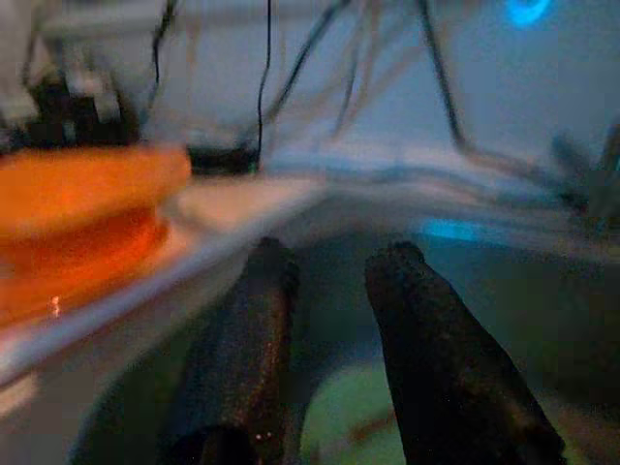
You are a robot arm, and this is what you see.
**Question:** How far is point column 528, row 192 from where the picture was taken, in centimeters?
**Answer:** around 38.7 centimeters

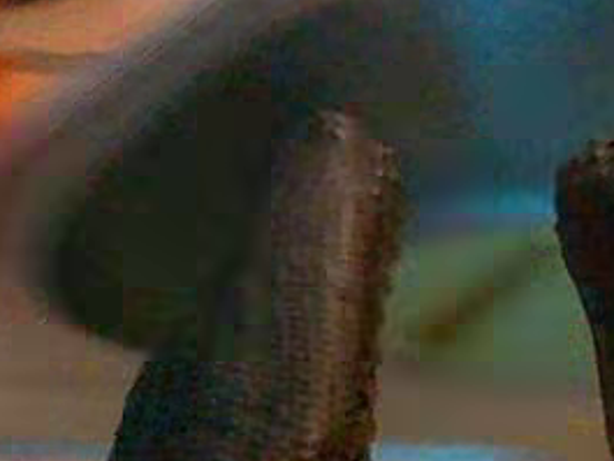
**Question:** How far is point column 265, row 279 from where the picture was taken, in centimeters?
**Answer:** around 7.3 centimeters

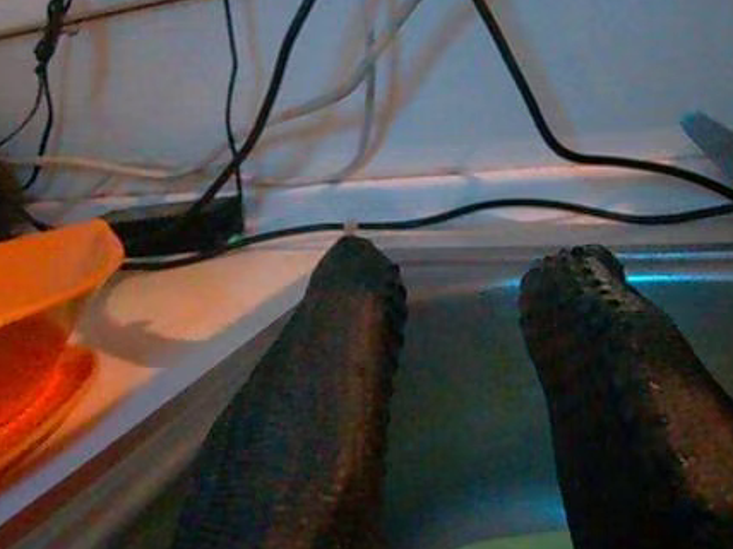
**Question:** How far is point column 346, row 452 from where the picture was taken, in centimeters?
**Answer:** around 6.3 centimeters

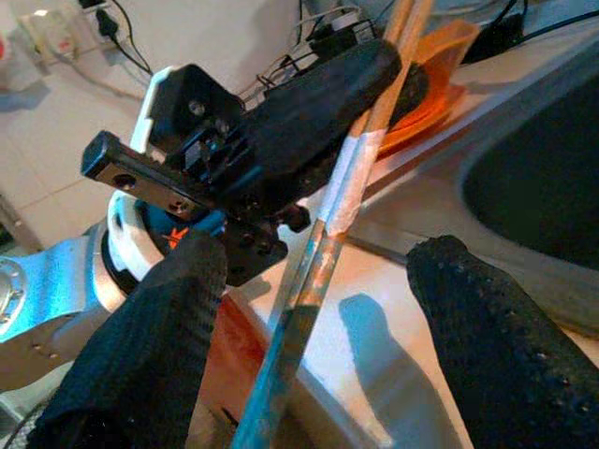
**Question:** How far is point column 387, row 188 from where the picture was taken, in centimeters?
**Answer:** around 26.8 centimeters

